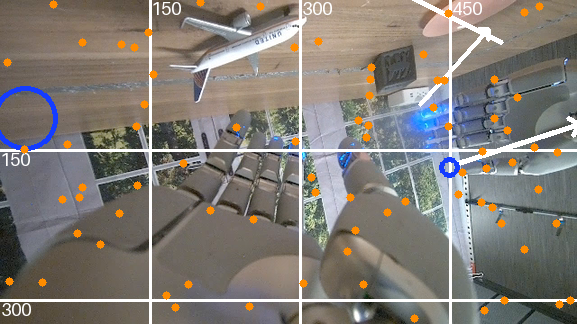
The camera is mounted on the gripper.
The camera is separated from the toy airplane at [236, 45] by 198 mm.
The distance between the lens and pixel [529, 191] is 1335 mm.
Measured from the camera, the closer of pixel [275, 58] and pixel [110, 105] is pixel [275, 58].
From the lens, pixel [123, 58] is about 215 mm away.
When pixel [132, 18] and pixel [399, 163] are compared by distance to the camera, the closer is pixel [132, 18].
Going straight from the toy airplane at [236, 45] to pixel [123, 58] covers 127 mm.
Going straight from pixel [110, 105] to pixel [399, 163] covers 853 mm.
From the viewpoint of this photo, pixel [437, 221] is 840 mm away.
